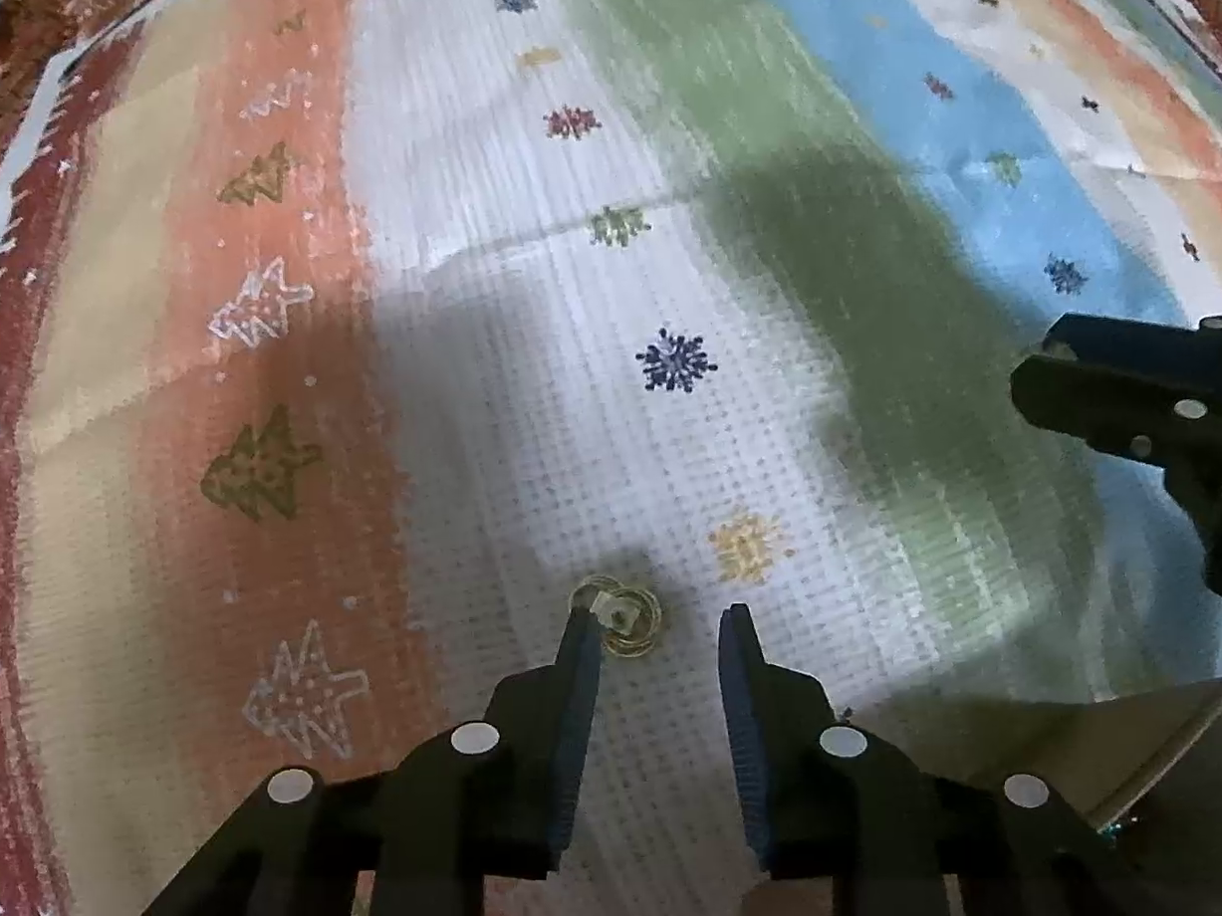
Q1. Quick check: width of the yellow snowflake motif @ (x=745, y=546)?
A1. about 2.0 cm

